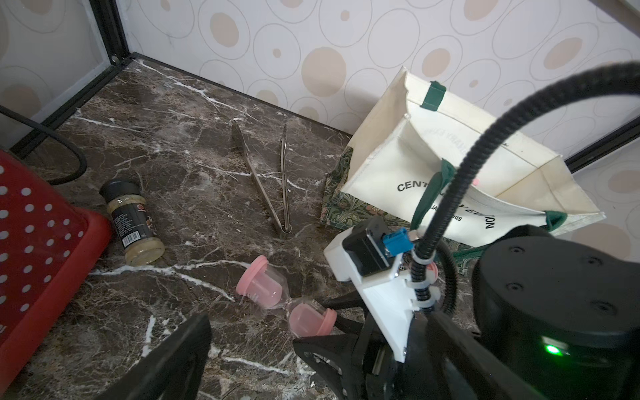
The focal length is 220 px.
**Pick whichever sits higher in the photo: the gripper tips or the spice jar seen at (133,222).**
In the photo, the spice jar seen at (133,222) appears higher than the gripper tips.

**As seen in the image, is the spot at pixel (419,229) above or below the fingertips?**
The spot at pixel (419,229) appears above the fingertips in the image.

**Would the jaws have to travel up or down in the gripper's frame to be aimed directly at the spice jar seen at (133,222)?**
Go down.

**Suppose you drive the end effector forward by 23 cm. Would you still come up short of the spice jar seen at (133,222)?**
no

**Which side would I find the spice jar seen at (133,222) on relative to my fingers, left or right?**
Left, as far as I can tell.

